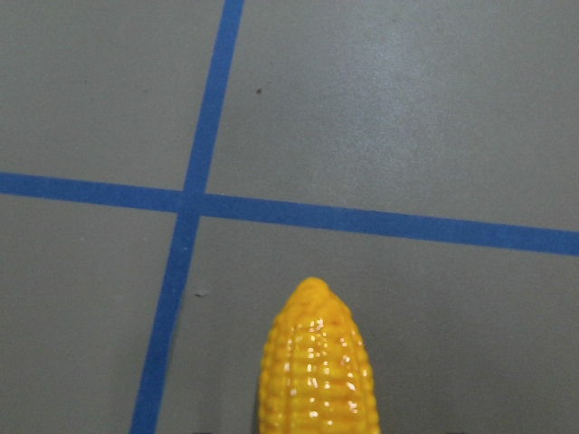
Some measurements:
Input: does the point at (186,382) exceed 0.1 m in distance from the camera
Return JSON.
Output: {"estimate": true}
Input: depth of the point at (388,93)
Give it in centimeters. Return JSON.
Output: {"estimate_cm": 19.1}
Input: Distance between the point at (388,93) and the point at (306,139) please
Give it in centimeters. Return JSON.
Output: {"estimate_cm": 4.4}
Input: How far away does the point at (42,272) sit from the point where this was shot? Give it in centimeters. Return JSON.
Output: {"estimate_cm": 17.9}
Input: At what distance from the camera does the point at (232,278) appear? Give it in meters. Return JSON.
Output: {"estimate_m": 0.173}
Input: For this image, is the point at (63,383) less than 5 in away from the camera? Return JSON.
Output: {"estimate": false}
